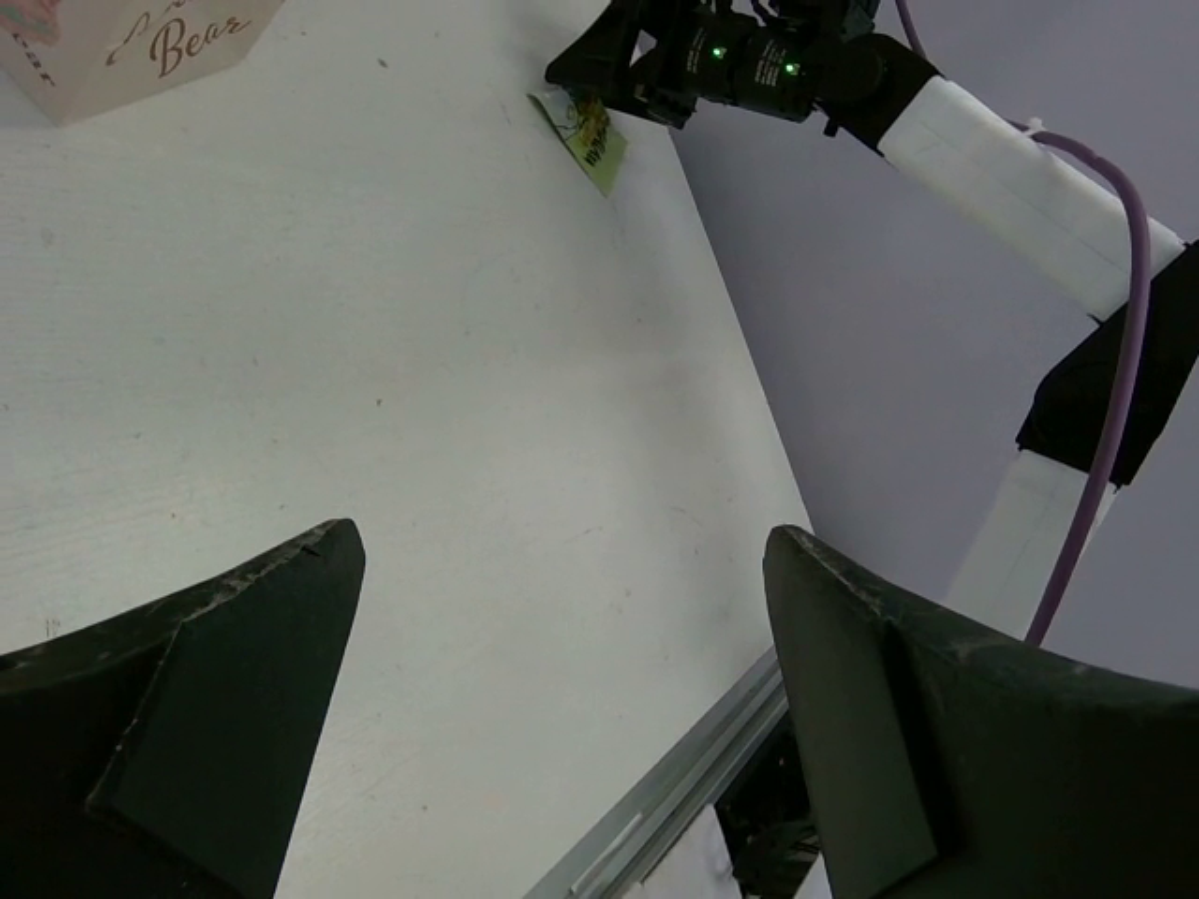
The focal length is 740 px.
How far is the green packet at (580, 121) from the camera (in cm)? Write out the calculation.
Real size ~ 8.8 cm
Edges: (556, 88), (617, 171)
Apparent size = sqrt((617 - 556)**2 + (171 - 88)**2) = 103 px
Distance = focal length * real size / apparent size = 740 * 8.8 / 103 = 63.2 cm
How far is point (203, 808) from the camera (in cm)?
9.0
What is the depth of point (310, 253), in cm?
38.0
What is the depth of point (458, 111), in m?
0.509
